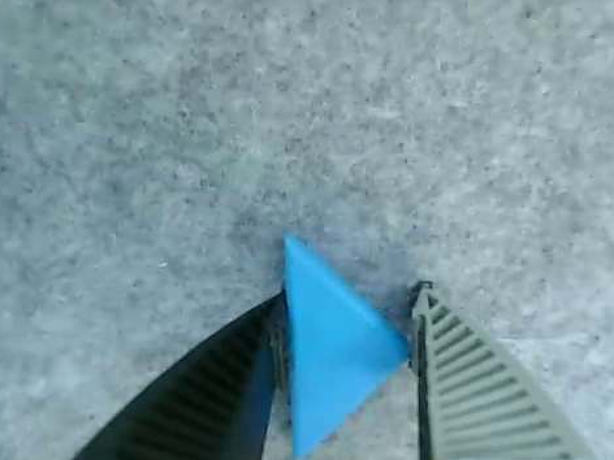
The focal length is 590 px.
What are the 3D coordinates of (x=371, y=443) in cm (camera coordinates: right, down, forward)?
(1.5, 5.1, 14.0)

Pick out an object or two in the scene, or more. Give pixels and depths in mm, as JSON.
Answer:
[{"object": "blue triangle", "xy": [325, 356], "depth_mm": 126}]

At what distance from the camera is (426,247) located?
0.427 ft

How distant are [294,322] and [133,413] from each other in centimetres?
4.1

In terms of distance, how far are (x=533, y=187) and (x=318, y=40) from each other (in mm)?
56

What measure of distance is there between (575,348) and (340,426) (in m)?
0.057

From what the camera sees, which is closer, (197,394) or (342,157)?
(197,394)

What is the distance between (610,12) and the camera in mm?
117

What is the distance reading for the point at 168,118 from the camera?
12.7 cm

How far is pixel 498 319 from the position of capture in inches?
5.24

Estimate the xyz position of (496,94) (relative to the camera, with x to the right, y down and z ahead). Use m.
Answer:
(0.040, -0.028, 0.122)

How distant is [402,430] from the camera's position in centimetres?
13.9

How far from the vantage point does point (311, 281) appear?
123mm

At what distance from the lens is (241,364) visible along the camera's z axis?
106mm

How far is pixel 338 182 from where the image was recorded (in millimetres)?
128

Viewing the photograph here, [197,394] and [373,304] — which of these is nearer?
[197,394]

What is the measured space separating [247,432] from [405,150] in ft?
0.214
